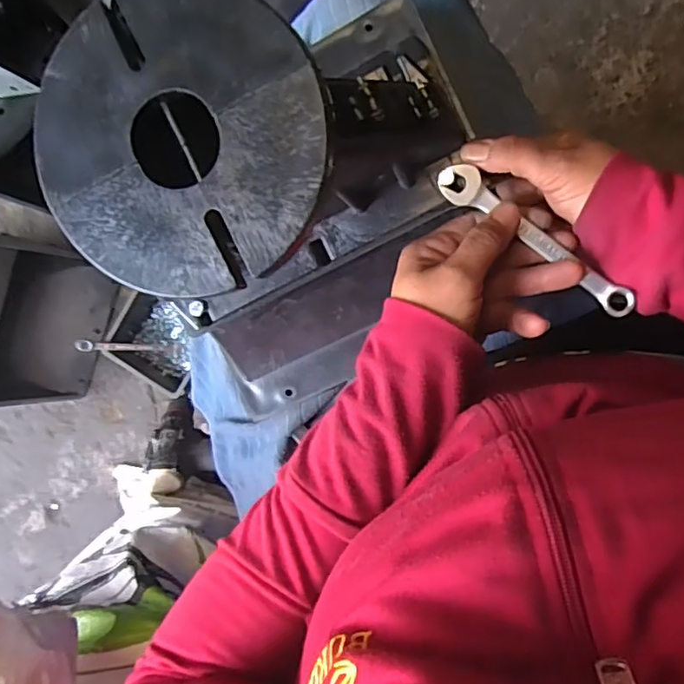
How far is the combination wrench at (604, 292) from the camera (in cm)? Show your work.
Edges: (442, 170), (632, 313)
Real size across the line of sight ≈ 14.2 cm
Apparent size = √((632 − 442)² + (313 − 170)²) = 238 px
Focal length ≈ 580 px
Depth = focal length × real size ÷ apparent size = 580 × 14.2 ÷ 238 = 34.6 cm
